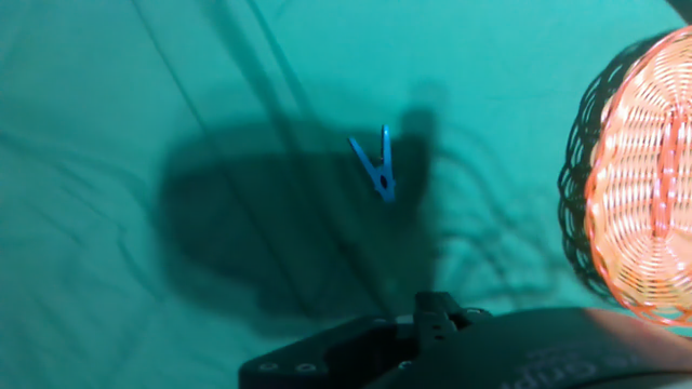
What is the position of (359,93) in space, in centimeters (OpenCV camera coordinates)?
(0.5, -7.6, 36.0)

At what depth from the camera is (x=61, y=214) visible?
1.251ft

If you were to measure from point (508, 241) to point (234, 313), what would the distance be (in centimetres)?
23.2

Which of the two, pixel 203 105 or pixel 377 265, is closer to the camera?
pixel 203 105

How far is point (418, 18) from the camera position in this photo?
1.147ft

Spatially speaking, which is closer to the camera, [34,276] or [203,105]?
[203,105]

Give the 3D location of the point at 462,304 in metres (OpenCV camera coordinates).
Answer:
(0.090, 0.089, 0.405)

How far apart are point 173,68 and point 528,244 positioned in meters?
0.302

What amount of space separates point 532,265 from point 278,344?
8.67 inches

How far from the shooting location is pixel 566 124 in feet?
1.214

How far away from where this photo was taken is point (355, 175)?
0.374 metres

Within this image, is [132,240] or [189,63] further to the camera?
[132,240]

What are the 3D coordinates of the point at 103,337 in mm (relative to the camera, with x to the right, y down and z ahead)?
(-208, 118, 409)

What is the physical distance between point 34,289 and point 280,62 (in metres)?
0.272

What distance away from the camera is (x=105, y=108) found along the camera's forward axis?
36.1 centimetres

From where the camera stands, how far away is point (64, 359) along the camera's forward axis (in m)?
0.415

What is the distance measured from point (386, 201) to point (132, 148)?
0.196m

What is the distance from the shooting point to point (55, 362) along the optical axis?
16.34 inches

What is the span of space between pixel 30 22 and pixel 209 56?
127mm

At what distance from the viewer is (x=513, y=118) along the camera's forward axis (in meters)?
0.368

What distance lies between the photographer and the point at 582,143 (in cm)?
37.3
